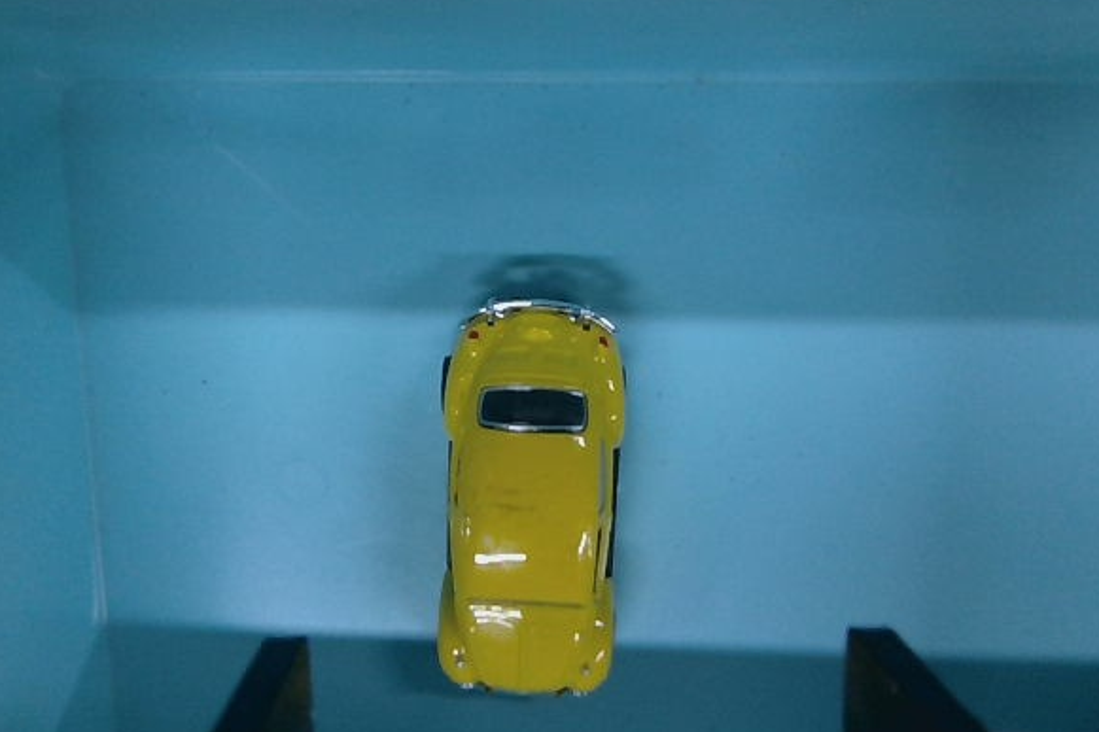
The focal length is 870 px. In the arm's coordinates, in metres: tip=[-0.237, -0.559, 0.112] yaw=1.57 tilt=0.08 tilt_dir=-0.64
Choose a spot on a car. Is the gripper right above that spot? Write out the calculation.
Car: pixel (534, 371)
Where the gripper would land: (568, 549)
Gap right in the image ≈ -0.008 m
Gap up in the image ≈ 0.042 m
Image right, in the arm's axes = (cos(yaw), sin(yaw)) = (cos(1.57), sin(1.57)) = (0.001, 1.000)
Image up, in the arm's axes = (-sin(yaw), cos(yaw)) = (-1.000, 0.001)
Move = gap right × image right + gap up × image up = -0.008 × (0.001, 1.000) + 0.042 × (-1.000, 0.001) = (-0.042, -0.008) m
New position = tip + move = (-0.237, -0.559) + (-0.042, -0.008) = (-0.279, -0.567) m
Length of the move = √((-0.042)² + (-0.008)²) = 0.043 m
Lined up (within 0.02 m)? 0.043 ≥ 0.02, so no
